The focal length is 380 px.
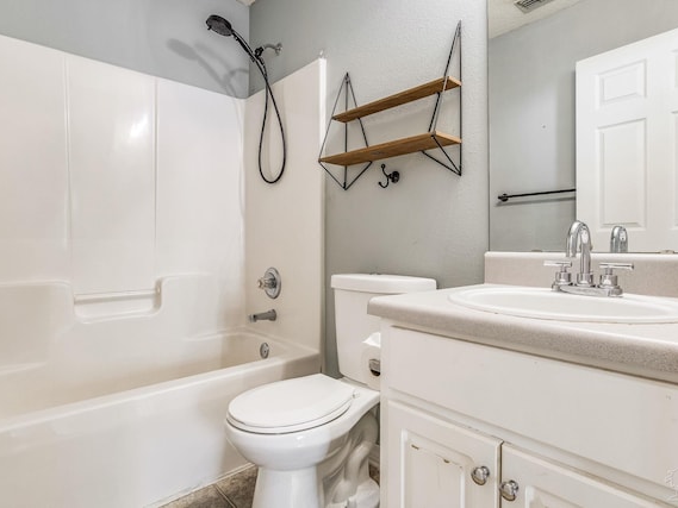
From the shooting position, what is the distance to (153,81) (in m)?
2.09

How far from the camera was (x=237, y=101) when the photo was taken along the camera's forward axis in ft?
7.98

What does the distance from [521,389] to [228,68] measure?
2.47 m

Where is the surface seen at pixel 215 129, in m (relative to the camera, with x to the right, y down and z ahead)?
(-0.75, -0.76, 2.33)

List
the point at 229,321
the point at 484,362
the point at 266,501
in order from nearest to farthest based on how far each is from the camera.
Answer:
the point at 484,362, the point at 266,501, the point at 229,321

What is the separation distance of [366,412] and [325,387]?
0.16 metres

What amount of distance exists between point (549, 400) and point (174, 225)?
206cm

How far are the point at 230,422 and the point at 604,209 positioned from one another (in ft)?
4.13

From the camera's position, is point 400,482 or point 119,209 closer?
point 400,482

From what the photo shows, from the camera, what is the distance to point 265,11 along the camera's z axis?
7.72 feet

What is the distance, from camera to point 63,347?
1.83 meters

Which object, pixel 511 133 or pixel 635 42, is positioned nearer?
pixel 635 42

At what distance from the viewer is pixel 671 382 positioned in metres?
0.53

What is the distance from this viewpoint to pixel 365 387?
4.72 feet

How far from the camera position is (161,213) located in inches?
84.1

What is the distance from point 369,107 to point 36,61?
5.06ft

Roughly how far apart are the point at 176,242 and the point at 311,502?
5.10ft

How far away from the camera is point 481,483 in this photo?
2.39ft

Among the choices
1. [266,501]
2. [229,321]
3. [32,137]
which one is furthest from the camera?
[229,321]

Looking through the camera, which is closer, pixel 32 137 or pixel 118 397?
pixel 118 397

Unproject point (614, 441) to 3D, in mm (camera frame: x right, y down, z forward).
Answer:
(425, 291, 574)

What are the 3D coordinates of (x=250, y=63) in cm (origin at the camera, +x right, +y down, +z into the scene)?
(-57, -124, 248)

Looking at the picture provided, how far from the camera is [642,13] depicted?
39.2 inches
